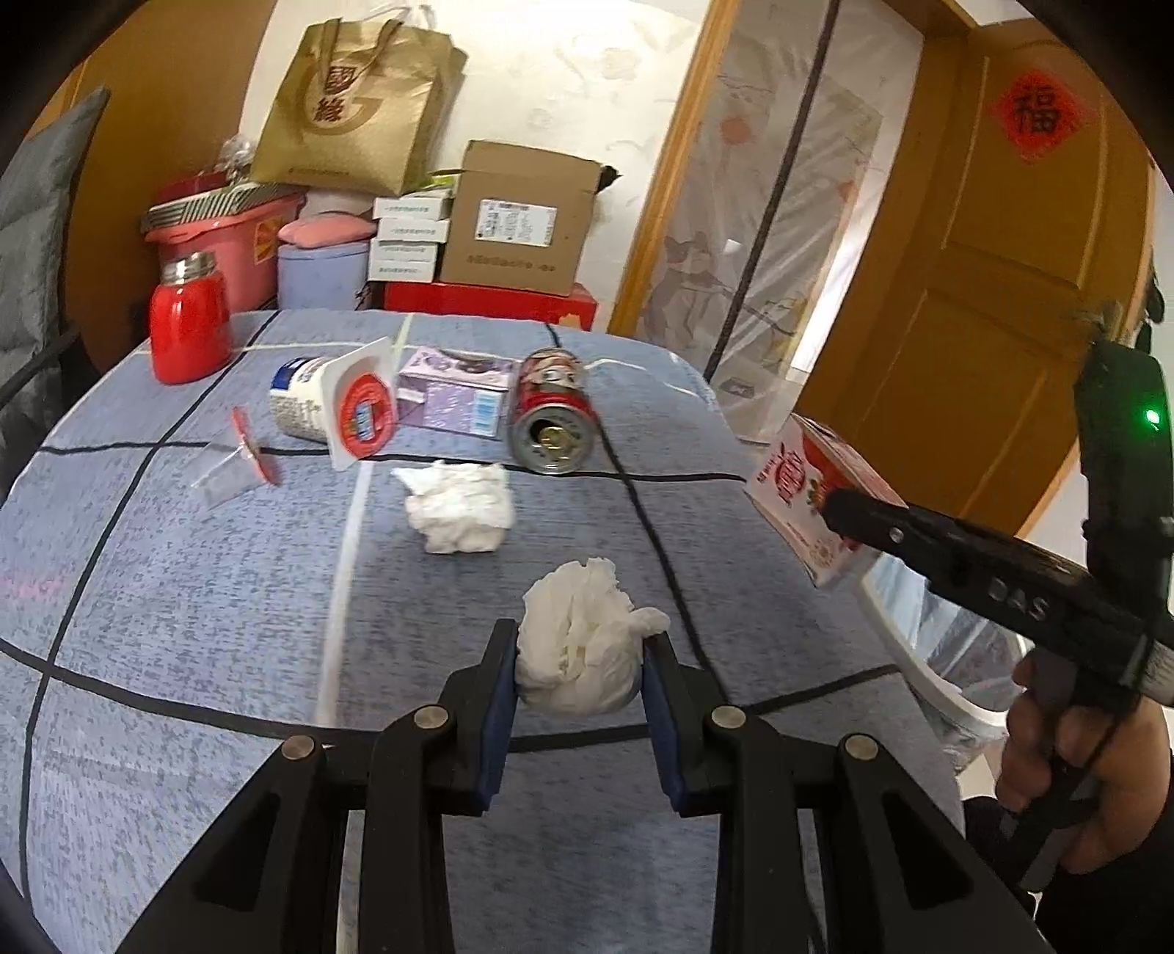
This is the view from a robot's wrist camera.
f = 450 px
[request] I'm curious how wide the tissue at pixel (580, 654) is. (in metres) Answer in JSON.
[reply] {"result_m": 0.030}
